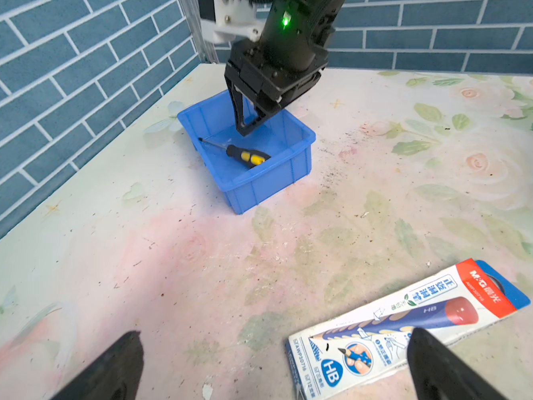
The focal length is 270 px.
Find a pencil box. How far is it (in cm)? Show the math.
Location: (347, 351)
Edge pixels: (293, 375), (509, 282)
Apparent size = √((509 - 293)² + (375 - 282)²) = 235 px
Actual size ≈ 20.2 cm
Distance from the camera = focal length × actual size / apparent size = 270 × 20.2 / 235 = 23.2 cm
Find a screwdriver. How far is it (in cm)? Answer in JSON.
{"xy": [244, 157], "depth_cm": 39.0}
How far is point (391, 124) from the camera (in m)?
0.412
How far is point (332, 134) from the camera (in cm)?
41.8
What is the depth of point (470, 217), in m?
0.290
